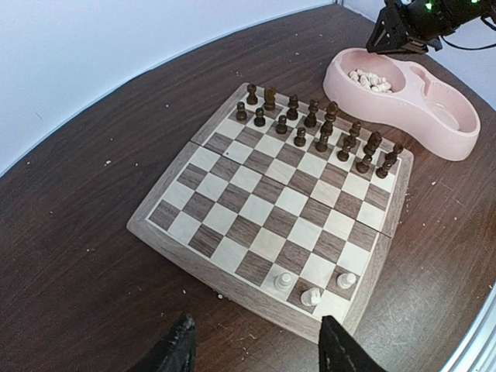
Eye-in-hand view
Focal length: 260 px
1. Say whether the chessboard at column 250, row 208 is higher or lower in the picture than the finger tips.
In the picture, the chessboard at column 250, row 208 appears higher than the finger tips.
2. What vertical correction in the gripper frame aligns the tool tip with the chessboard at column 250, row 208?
The up/down offset of the chessboard at column 250, row 208 from the tool axis, in gripper coordinates, is 2 inches down.
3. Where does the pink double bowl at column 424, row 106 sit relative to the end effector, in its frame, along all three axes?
The displacement from the fingertips to the pink double bowl in the end-effector frame is 10 inches to the right, 3 inches up and 12 inches forward.
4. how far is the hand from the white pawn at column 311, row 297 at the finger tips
The gap from the gripper tips to the white pawn at column 311, row 297 is around 6 inches.
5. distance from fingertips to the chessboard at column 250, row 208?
The chessboard sits 8 inches from the gripper's fingertips.
